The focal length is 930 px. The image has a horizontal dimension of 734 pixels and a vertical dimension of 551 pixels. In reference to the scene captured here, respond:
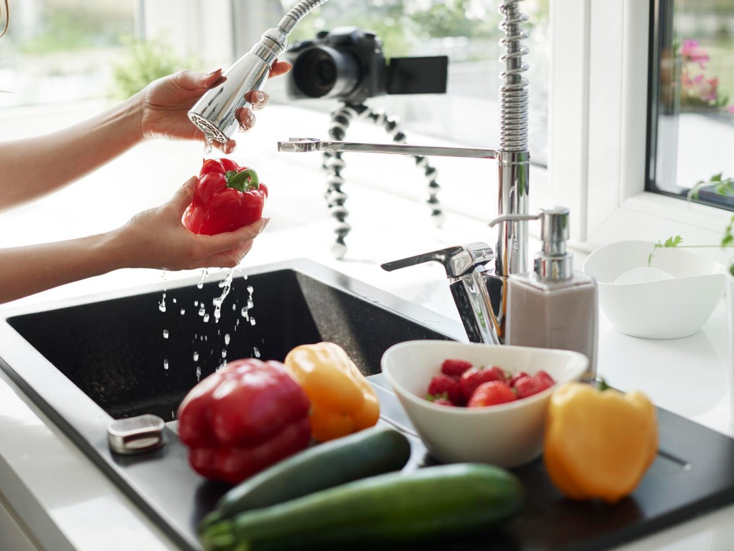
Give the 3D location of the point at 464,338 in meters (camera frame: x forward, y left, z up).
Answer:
(1.12, -0.12, -0.08)

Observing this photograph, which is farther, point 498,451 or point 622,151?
point 622,151

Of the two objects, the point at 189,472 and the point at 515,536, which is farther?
the point at 189,472

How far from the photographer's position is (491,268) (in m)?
1.09

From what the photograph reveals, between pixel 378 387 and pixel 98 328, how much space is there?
498 millimetres

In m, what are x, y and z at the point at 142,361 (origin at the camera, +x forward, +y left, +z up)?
(1.36, 0.33, -0.13)

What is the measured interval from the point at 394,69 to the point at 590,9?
0.33 meters

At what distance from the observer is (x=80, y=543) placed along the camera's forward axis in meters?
0.72

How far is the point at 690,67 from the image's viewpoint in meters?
1.35

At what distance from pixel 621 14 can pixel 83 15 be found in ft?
5.23

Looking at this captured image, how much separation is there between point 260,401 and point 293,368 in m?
0.13

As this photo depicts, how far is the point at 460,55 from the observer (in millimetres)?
1990

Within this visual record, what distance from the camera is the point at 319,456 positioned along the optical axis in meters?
0.70

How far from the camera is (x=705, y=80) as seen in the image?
1.34 m

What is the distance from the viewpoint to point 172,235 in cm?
100

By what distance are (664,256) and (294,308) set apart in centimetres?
56

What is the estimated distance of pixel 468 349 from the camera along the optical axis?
84cm

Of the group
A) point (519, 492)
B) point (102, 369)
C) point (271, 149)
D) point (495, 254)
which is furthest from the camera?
point (271, 149)

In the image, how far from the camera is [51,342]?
1290 millimetres

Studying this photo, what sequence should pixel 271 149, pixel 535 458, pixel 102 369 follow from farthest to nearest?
pixel 271 149, pixel 102 369, pixel 535 458

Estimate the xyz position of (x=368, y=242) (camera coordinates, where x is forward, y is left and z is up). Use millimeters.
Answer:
(1646, -2, 58)

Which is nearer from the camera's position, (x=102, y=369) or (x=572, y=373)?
(x=572, y=373)

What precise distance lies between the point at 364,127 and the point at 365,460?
1485 millimetres
